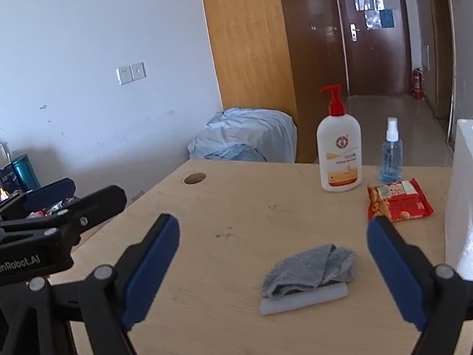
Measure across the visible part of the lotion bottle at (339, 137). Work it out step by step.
Real span ≈ 7.9 cm
Opposite edges: (317, 138), (361, 137)
Apparent span = sqrt((361 - 317)^2 + (138 - 137)^2) = 44 px
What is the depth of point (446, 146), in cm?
203.4
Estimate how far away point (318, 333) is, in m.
0.233
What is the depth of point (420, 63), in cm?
336.8
